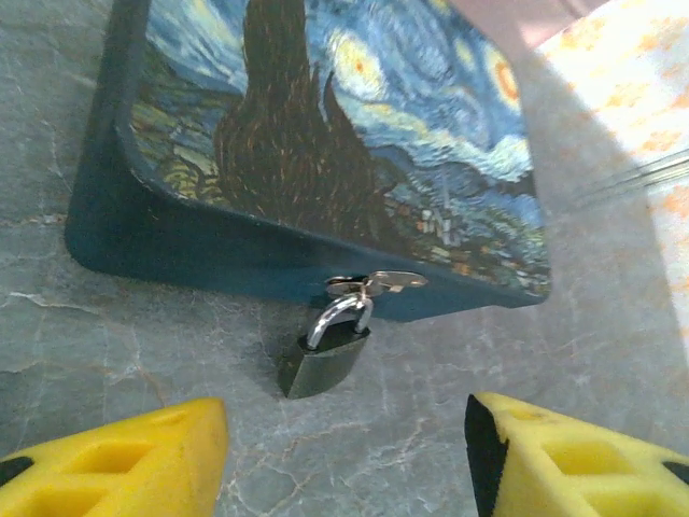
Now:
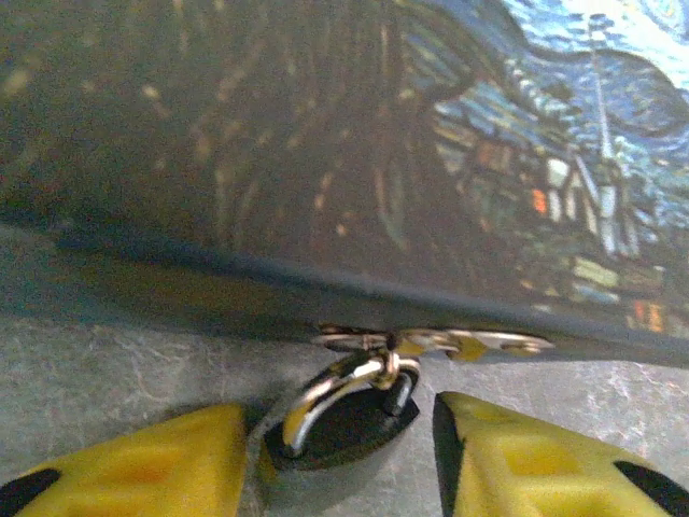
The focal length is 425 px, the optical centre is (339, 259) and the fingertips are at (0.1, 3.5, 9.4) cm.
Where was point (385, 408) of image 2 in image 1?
[354, 329]
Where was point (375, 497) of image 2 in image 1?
[343, 395]
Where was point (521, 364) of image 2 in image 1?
[425, 320]
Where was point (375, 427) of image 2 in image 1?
[348, 337]
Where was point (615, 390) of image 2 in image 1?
[484, 343]
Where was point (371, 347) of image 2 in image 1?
[353, 289]
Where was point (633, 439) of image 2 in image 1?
[494, 374]
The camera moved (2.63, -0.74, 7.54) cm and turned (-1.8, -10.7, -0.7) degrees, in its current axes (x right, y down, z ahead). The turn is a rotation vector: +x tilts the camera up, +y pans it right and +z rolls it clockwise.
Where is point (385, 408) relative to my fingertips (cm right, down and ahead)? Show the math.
In image 1: (354, 329)
Lens distortion: small
With the camera's turn undone = (354, 329) rotated by (1.8, 10.7, 0.7) degrees = (434, 318)
Disparity in y = 318 - 408 = -90 px
Pixels from centre = 318 - 259 = 59 px
Depth = (focal length * move down - pixels from centre * move ahead) / disparity = (425 * (-0.74) - 59 * 7.54) / (-90) = (-314.5 - 444.86) / (-90) = -759.36 / (-90) = 8.4 cm
Right of the camera = (x - centre x) * depth / focal length = (385 - 339) * 8.4 / 425 = 0.9 cm
Down from the camera = (y - centre y) * depth / focal length = (408 - 259) * 8.4 / 425 = 2.9 cm
From the fingertips = (right, down, depth) - fingertips = (0.9, 2.9, 8.4) - (0.1, 3.5, 9.4) = (0.8, -0.6, -1.0) cm
Is that point where the fingertips would close? yes
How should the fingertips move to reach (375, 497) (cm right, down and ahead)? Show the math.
In image 1: (343, 395)
Lens distortion: small
With the camera's turn undone = (343, 395) rotated by (1.8, 10.7, 0.7) degrees = (421, 383)
Disparity in y = 383 - 497 = -114 px
Pixels from centre = 383 - 259 = 124 px
Depth = (focal length * move down - pixels from centre * move ahead) / disparity = (425 * (-0.74) - 124 * 7.54) / (-114) = (-314.5 - 934.96) / (-114) = -1249.46 / (-114) = 11.0 cm
Right of the camera = (x - centre x) * depth / focal length = (375 - 339) * 11.0 / 425 = 0.9 cm
Down from the camera = (y - centre y) * depth / focal length = (497 - 259) * 11.0 / 425 = 6.2 cm
From the fingertips = (right, down, depth) - fingertips = (0.9, 6.2, 11.0) - (0.1, 3.5, 9.4) = (0.8, 2.7, 1.6) cm
Is that point where the fingertips would close? no
